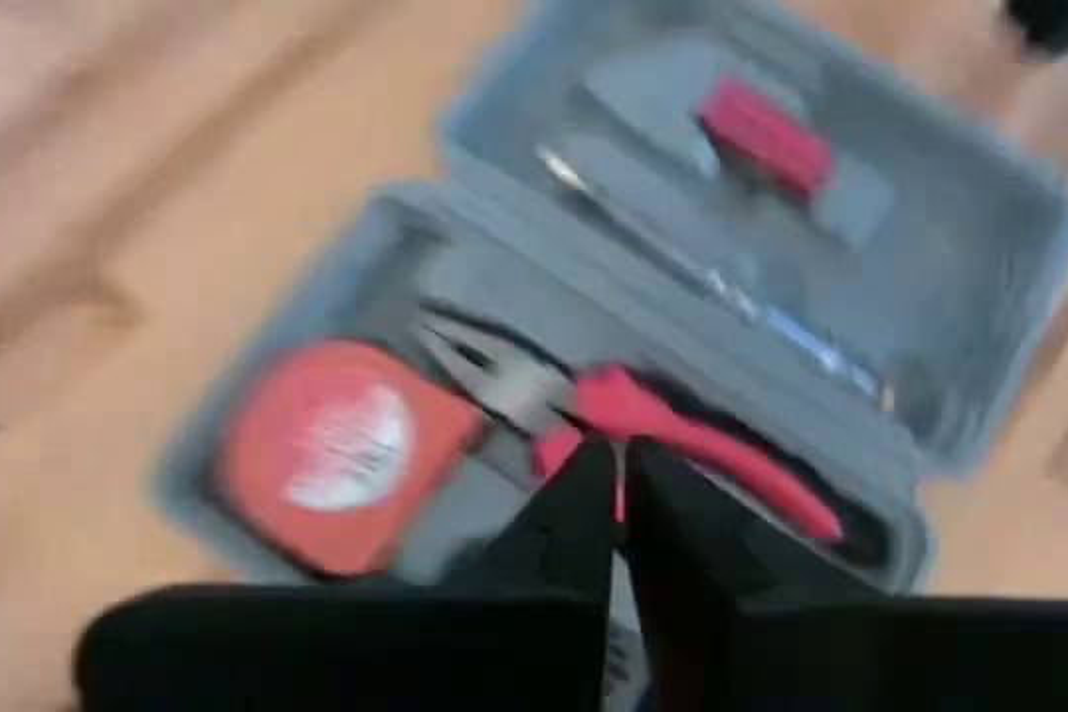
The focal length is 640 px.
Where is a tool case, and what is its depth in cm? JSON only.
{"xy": [922, 264], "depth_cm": 22.8}
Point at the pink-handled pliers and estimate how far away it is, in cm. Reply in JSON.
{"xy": [527, 392], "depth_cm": 19.7}
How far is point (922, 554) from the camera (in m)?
0.199
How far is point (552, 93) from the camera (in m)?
0.241
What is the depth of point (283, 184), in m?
0.225
